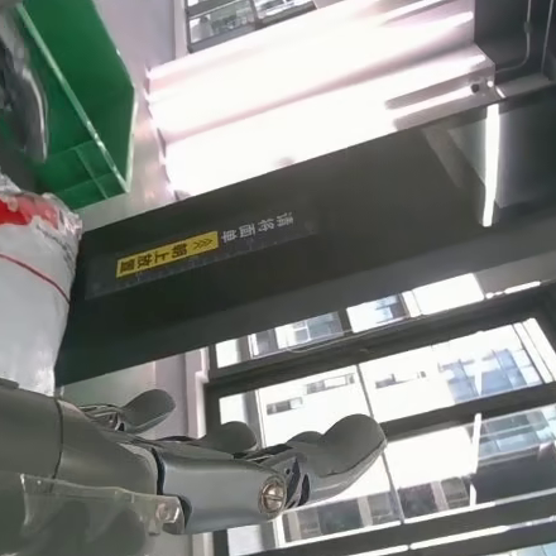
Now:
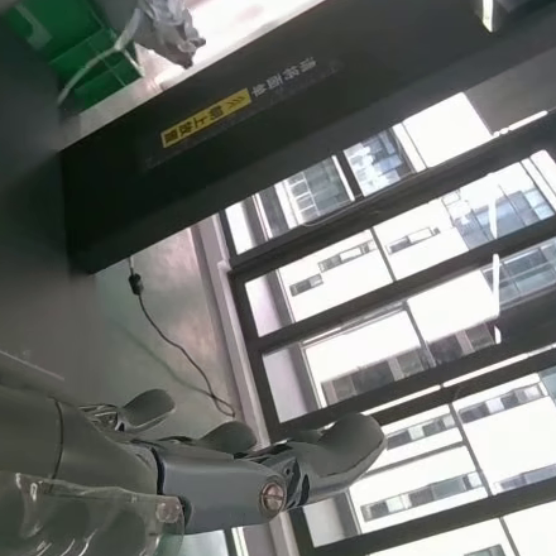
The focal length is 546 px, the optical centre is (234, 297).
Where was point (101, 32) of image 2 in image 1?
[91, 143]
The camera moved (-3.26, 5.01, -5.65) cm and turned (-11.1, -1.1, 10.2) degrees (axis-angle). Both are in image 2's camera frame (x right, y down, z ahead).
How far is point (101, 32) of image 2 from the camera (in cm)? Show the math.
Match in image 1: (91, 143)
Lens distortion: small
Corrected for the turn = (91, 143) rotated by (11.1, 1.1, -10.2) degrees = (56, 52)
Shift in x = 56 − 101 = -45 px
Pixels from centre = 56 − 234 = -178 px
Depth = (focal length × move right − pixels from centre × move ahead) ÷ shift = (546 × (-3.26) − (-178) × (-5.65)) ÷ (-45) = (-1779.96 − 1005.7) ÷ (-45) = -2785.66 ÷ (-45) = 61.9 cm
